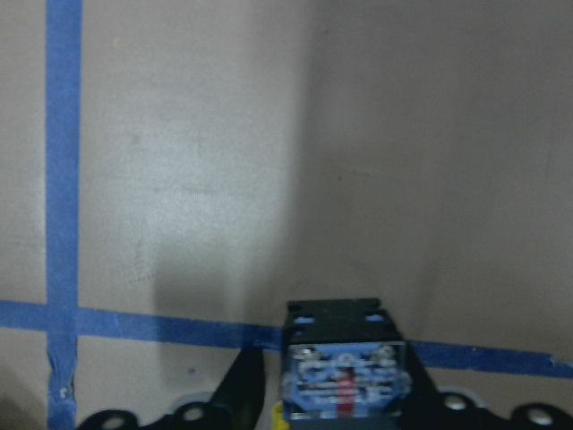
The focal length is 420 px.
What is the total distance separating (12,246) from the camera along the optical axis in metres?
0.135

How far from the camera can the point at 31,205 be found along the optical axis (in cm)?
13.2

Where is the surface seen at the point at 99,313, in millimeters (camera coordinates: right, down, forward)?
(-65, 33, 142)

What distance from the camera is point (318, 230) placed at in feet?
0.460

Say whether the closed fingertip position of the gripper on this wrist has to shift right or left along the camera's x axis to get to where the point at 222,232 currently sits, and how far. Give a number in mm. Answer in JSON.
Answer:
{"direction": "left", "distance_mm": 35}

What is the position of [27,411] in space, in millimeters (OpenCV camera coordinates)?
(-95, 71, 149)

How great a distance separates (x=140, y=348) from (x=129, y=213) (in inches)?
1.93

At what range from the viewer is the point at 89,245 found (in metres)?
0.136

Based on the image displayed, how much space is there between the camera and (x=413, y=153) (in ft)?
0.446

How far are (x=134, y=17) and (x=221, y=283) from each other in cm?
8.7

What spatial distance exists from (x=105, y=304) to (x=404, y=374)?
9.9 cm

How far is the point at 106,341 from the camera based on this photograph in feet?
0.475

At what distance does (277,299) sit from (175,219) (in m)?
0.045

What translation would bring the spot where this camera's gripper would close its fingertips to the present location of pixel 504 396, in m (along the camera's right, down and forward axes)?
(0.071, 0.012, 0.001)

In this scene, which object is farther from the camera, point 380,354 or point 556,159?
point 556,159

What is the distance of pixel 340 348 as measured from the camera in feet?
0.367

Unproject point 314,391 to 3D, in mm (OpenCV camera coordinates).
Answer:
(7, 48, 114)

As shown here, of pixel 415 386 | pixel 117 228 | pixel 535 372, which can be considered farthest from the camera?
pixel 535 372

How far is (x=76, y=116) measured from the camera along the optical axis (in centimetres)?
12.6

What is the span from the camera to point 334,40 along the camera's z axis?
0.413 feet

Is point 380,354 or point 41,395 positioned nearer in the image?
point 380,354

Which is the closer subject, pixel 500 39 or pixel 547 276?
pixel 500 39

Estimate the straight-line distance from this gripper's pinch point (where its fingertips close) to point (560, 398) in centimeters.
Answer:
9.6

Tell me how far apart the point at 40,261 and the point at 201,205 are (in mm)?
56

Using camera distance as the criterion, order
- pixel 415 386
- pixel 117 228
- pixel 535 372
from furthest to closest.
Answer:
1. pixel 535 372
2. pixel 117 228
3. pixel 415 386
